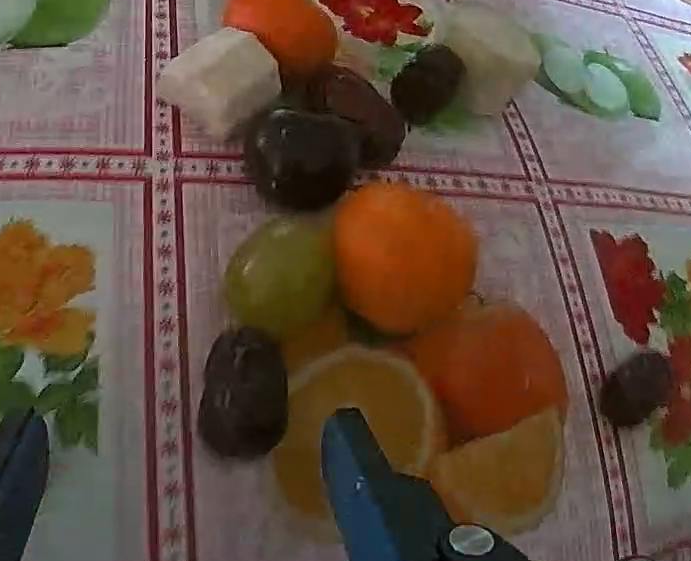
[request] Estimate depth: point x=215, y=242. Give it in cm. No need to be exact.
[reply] Approx. 15 centimetres.
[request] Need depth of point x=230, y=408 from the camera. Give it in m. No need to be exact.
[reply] Approx. 0.12 metres.
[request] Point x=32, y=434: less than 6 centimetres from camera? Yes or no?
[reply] No.
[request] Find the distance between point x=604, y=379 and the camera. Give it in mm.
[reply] Approx. 174 millimetres.
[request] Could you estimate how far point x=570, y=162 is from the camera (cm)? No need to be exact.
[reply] Approx. 21 centimetres.
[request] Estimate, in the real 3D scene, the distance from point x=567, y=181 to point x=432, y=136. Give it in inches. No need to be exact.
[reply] Approx. 2 inches.
